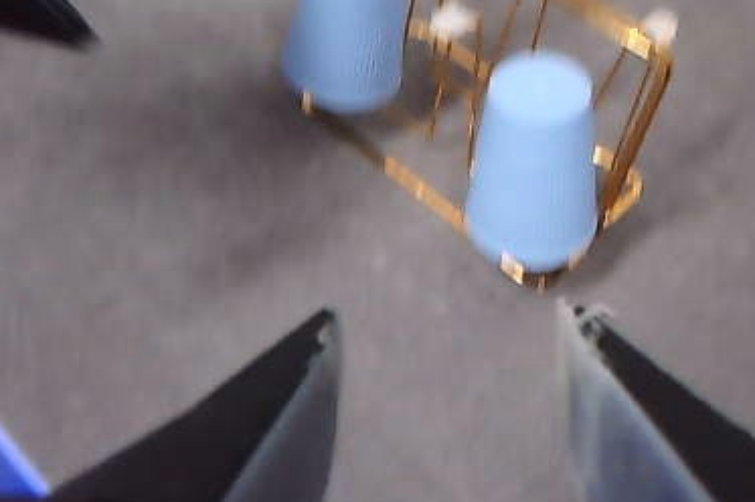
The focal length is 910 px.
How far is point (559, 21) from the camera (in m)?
0.744
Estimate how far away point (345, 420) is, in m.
0.504
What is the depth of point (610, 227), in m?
0.620
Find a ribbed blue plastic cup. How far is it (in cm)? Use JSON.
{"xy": [341, 57], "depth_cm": 54.9}
